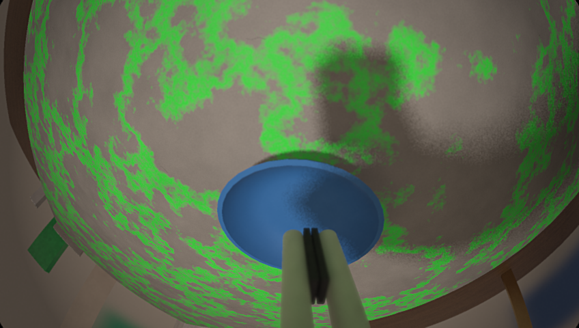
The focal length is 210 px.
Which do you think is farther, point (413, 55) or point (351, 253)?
point (351, 253)

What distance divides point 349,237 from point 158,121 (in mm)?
144

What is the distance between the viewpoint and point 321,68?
85 mm

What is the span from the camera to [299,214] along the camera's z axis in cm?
12.8

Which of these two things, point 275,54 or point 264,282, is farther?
point 264,282

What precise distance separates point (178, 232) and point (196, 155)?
10.4 cm

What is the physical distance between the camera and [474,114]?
0.080 metres

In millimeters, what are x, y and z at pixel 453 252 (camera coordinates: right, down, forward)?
(162, 87, 143)

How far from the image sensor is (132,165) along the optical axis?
135 mm

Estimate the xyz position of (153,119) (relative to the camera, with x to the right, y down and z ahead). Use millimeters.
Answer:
(-87, -28, 110)

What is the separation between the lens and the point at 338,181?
0.106m

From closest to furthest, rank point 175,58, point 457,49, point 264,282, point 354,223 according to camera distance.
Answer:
point 457,49 → point 175,58 → point 354,223 → point 264,282

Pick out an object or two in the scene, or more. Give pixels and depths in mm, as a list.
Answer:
- bowl [298, 207]: 125 mm

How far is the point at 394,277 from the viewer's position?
0.562 feet

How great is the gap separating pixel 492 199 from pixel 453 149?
0.079m

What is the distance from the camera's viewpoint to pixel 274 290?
212 millimetres

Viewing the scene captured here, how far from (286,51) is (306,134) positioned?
0.042 m

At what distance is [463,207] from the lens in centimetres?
11.4
